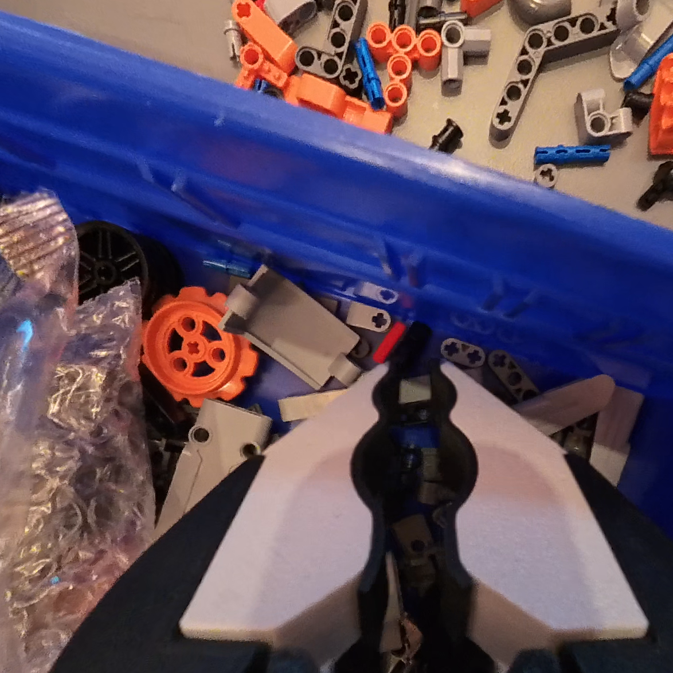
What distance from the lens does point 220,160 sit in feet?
0.27

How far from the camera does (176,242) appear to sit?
169 mm

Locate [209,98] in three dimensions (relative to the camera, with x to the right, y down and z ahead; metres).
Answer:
(-0.014, -0.029, 0.069)

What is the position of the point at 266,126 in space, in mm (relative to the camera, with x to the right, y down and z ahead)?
(-8, -25, 67)

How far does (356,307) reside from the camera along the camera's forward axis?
6.17 inches

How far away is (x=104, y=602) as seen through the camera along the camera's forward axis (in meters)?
0.07

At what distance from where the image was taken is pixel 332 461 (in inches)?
3.60

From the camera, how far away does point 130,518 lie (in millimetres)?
139

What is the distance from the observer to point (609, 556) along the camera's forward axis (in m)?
0.06

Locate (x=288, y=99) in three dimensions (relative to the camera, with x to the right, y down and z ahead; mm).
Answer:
(-12, -74, 174)

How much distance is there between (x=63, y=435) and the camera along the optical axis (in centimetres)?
13.2

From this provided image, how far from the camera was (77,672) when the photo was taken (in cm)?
5.9
